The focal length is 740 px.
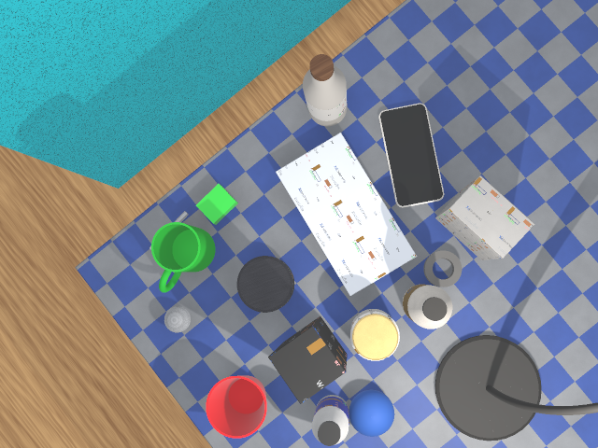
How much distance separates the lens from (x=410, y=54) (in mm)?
1153

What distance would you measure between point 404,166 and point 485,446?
0.436m

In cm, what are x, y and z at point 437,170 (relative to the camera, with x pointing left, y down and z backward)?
(-21.1, -8.2, -113.0)

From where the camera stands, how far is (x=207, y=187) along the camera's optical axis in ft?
3.813

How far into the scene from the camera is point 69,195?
6.554 ft

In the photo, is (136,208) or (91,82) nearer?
(91,82)

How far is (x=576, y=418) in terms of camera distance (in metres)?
1.099

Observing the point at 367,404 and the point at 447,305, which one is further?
the point at 367,404

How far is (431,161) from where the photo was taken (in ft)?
3.713

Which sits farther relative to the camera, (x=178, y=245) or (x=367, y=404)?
(x=178, y=245)

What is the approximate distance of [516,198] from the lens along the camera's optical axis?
44.37 inches

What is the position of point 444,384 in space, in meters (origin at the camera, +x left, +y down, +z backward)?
(-0.215, 0.237, -1.098)

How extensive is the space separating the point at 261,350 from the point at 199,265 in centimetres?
16.7

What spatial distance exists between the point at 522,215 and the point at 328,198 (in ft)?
0.956

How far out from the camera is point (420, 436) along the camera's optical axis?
1113 millimetres

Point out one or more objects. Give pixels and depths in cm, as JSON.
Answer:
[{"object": "jar", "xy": [374, 334], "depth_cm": 101.9}, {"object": "phone", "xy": [411, 155], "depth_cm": 113.4}, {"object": "mug", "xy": [181, 251], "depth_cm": 115.4}, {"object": "bottle", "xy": [427, 305], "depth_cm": 94.2}]

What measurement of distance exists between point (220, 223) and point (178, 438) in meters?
0.974

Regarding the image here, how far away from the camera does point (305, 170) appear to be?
1125 mm
